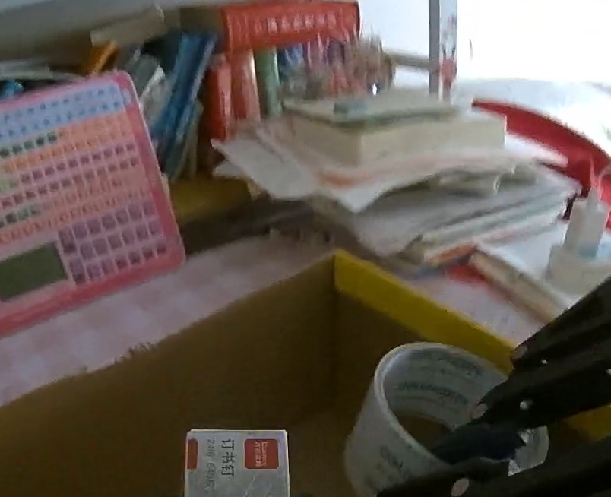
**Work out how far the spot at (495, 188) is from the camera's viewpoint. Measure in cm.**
56.1 cm

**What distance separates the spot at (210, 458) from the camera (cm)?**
14.7 cm

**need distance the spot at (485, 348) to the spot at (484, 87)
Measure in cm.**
98.7 cm

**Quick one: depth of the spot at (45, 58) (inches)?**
21.8 in

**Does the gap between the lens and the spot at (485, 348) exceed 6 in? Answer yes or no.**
yes

